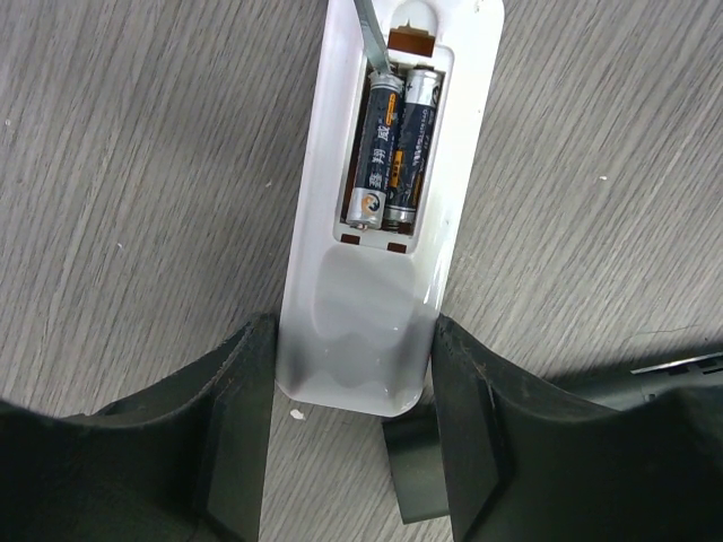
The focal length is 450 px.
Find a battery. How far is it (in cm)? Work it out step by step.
Location: (377, 143)
Opposite edges: (363, 228), (388, 74)
Apparent span = √((388 − 363)² + (228 − 74)²) = 156 px
Real span ≈ 4.2 cm
Distance = focal length × real span ÷ apparent span = 450 × 4.2 ÷ 156 = 12.1 cm
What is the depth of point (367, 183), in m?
0.124
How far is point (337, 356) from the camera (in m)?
0.135
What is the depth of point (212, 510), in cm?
8.0
